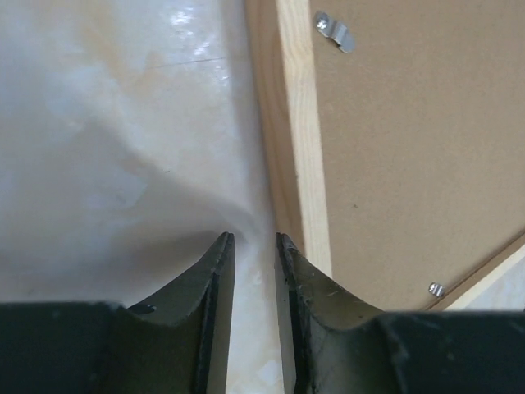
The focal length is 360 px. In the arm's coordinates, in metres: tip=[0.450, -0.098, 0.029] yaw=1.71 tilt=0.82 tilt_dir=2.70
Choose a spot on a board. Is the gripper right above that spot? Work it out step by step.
Board: at (452, 125)
Where the gripper would land: (240, 235)
Error right in the picture ≈ 0.149 m
Error up in the picture ≈ 0.049 m
Picture right, in the arm's axes = (cos(yaw), sin(yaw)) = (cos(1.71), sin(1.71)) = (-0.139, 0.990)
Picture up, in the arm's axes = (-sin(yaw), cos(yaw)) = (-0.990, -0.139)
Move = error right × picture right + error up × picture up = 0.149 × (-0.139, 0.990) + 0.049 × (-0.990, -0.139) = (-0.069, 0.141) m
Target = tip + move = (0.450, -0.098) + (-0.069, 0.141) = (0.381, 0.043) m
Length of the move = √((-0.069)² + 0.141²) = 0.157 m
Lined up (within 0.02 m)? 0.157 ≥ 0.02, so no
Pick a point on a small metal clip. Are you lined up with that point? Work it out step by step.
Small metal clip: at (331, 28)
Where the gripper would land: (240, 235)
Error right in the picture ≈ 0.042 m
Error up in the picture ≈ 0.091 m
Picture right, in the arm's axes = (cos(yaw), sin(yaw)) = (cos(1.71), sin(1.71)) = (-0.139, 0.990)
Picture up, in the arm's axes = (-sin(yaw), cos(yaw)) = (-0.990, -0.139)
Move = error right × picture right + error up × picture up = 0.042 × (-0.139, 0.990) + 0.091 × (-0.990, -0.139) = (-0.096, 0.029) m
Target = tip + move = (0.450, -0.098) + (-0.096, 0.029) = (0.354, -0.069) m
Length of the move = √((-0.096)² + 0.029²) = 0.100 m
Lined up (within 0.02 m)? 0.100 ≥ 0.02, so no
